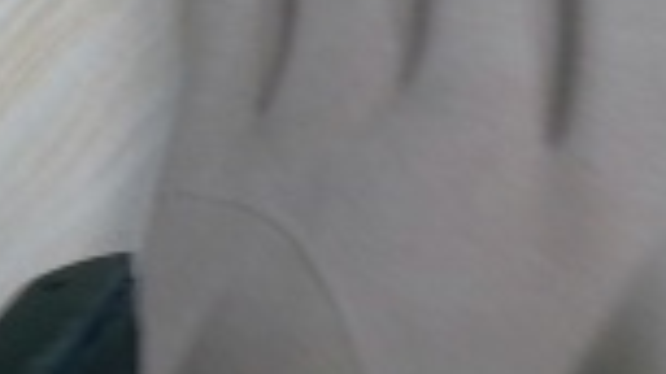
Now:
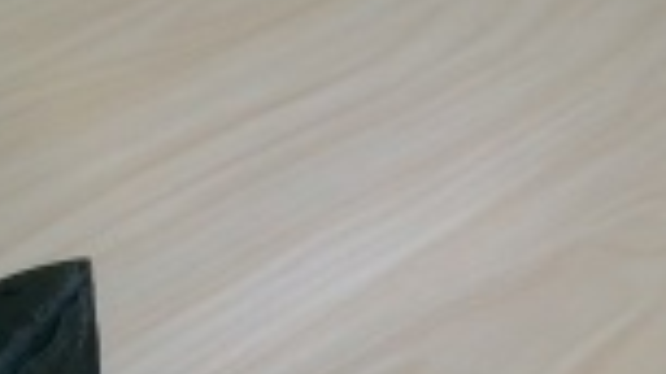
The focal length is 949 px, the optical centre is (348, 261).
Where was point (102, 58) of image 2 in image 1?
out of view
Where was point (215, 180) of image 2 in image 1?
out of view
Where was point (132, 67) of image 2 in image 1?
out of view
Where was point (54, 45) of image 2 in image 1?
out of view
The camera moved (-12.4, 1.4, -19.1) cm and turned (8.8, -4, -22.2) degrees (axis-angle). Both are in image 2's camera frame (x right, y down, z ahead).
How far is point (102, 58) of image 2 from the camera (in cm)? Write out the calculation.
Same point in image 1: out of view, so can't triangulate
Estimated depth ~ 35.1 cm
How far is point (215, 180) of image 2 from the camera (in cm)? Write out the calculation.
Same point in image 1: out of view, so can't triangulate
Estimated depth ~ 33.2 cm
